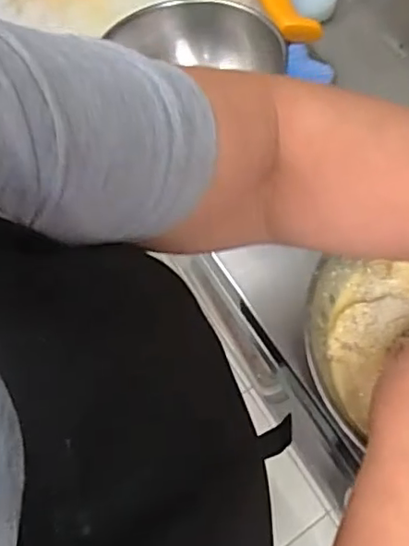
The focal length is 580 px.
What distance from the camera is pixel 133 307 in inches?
9.34

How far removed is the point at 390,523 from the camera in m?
0.304

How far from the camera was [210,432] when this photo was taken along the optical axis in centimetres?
27.3

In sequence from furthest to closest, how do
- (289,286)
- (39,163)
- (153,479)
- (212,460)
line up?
(289,286) > (212,460) > (153,479) > (39,163)

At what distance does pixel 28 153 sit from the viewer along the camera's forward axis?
7.92 inches

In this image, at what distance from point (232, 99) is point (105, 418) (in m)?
0.160

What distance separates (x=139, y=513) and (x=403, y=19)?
1.942 ft

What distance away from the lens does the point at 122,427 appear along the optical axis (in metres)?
0.230

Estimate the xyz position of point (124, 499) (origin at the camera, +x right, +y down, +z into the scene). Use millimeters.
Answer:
(-27, 80, 224)

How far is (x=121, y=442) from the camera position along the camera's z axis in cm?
22.9

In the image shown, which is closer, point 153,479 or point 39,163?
point 39,163

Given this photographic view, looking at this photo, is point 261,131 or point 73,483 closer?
point 73,483

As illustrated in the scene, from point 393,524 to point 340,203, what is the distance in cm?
16.9

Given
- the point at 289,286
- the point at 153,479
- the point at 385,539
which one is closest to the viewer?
the point at 153,479

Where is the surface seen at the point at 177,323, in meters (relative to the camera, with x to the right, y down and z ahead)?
(-0.010, 0.022, 0.266)

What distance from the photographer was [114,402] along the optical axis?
0.751ft

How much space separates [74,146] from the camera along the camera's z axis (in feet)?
0.699

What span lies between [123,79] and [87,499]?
0.153m

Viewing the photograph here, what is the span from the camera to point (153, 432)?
241 millimetres

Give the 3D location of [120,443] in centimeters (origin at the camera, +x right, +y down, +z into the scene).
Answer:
(-2.9, 6.2, 22.9)

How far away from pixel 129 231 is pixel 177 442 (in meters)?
0.090

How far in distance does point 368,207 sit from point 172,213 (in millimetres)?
102

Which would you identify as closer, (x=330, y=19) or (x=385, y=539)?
(x=385, y=539)
